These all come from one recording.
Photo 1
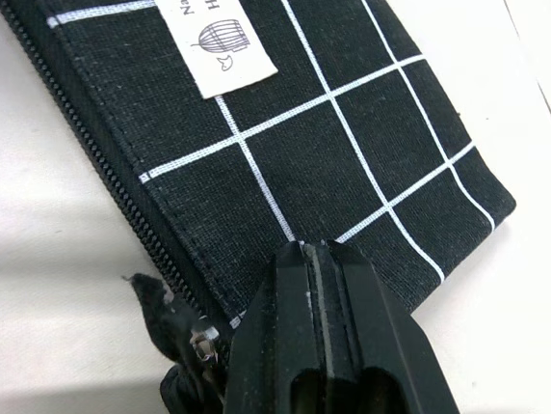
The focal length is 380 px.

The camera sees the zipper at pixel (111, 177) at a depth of 9.2 cm.
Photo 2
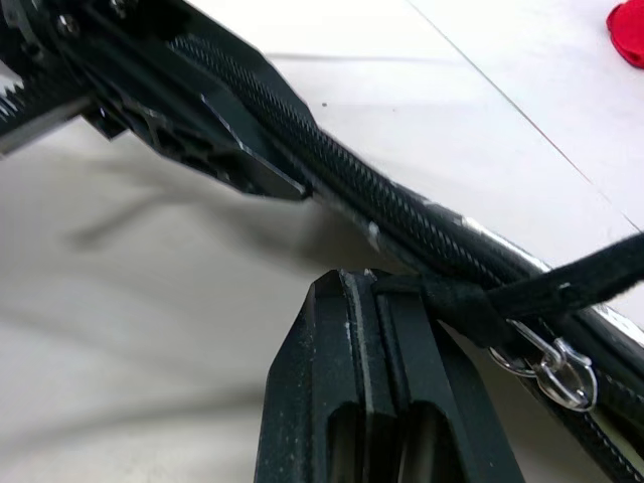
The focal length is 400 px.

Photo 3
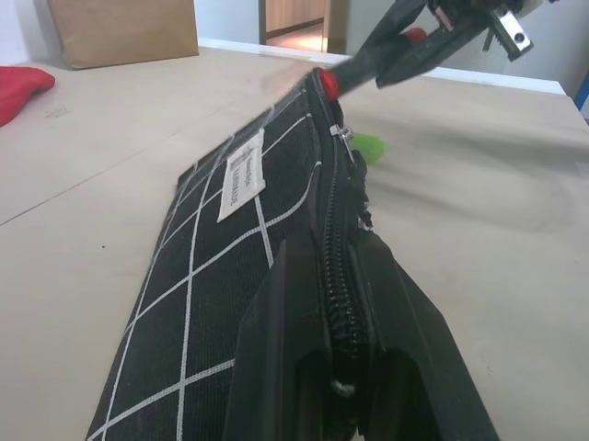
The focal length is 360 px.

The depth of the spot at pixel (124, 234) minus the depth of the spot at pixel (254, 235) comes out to 11.4 cm.
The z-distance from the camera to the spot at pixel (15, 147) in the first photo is 10.3 cm.
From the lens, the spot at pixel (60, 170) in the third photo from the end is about 10.7 cm away.
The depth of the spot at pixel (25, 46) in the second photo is 11.3 cm.
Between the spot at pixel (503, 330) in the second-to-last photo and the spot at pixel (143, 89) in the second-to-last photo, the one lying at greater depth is the spot at pixel (143, 89) in the second-to-last photo.
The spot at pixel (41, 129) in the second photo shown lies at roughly 10.7 cm from the camera.
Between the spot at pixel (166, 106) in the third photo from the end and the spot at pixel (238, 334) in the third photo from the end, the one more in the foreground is the spot at pixel (238, 334) in the third photo from the end.
